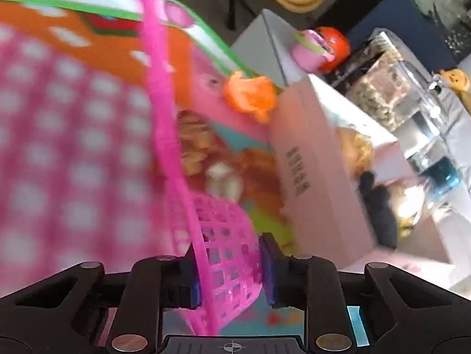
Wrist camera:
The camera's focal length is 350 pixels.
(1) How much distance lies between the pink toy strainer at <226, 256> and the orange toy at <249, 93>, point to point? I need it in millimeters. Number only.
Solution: 233
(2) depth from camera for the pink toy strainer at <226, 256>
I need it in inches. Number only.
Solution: 4.8
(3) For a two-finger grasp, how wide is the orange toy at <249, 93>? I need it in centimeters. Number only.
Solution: 5.7
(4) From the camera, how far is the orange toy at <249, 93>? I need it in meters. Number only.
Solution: 0.333
